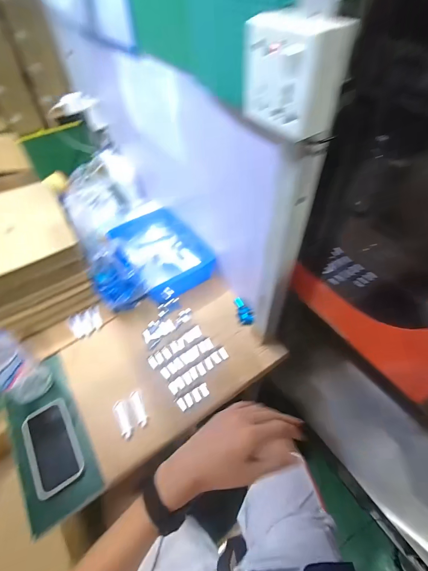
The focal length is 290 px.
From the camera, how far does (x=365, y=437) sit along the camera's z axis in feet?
3.115

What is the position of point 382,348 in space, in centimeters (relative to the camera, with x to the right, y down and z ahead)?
(30.9, 11.5, 52.8)

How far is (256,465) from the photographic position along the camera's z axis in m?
0.346

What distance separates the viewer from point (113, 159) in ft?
3.555

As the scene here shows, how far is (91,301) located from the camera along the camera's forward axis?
86.3 centimetres

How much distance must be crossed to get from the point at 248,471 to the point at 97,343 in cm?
54.7

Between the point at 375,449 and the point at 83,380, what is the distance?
0.910 m

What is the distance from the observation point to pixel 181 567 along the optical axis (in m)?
0.571

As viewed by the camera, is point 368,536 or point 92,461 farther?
point 368,536

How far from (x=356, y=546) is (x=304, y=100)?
4.902 feet

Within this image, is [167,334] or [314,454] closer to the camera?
[167,334]

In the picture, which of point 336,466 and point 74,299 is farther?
point 336,466

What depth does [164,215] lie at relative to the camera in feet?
3.287

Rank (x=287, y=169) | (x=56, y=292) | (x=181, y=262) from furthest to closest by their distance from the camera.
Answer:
1. (x=181, y=262)
2. (x=56, y=292)
3. (x=287, y=169)

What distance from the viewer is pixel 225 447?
0.348 m

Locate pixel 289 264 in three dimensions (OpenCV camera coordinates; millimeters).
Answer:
(143, -41, 551)

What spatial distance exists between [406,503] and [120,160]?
144.6 cm

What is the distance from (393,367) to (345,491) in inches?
38.27

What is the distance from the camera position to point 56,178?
1100 millimetres

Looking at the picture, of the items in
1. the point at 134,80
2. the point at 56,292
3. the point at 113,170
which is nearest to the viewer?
the point at 134,80

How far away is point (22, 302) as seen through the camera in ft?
2.475

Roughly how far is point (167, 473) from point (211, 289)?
2.289 ft

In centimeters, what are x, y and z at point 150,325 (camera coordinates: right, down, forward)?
(-17.0, 10.8, 77.2)
